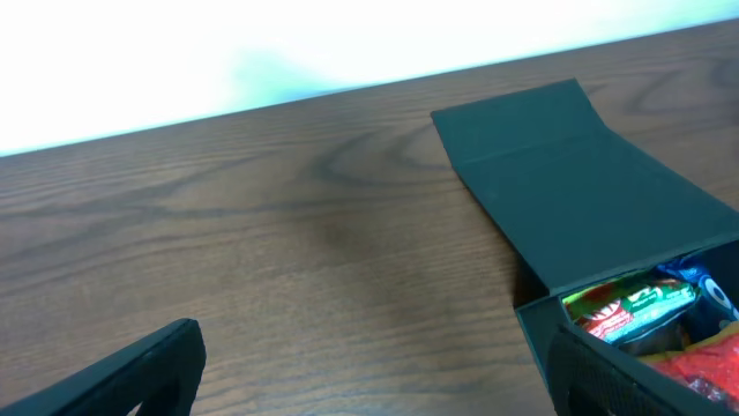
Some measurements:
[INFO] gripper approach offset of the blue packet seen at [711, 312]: 0.185 meters
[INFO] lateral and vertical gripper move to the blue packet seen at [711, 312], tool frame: 0.301 meters right, 0.155 meters down
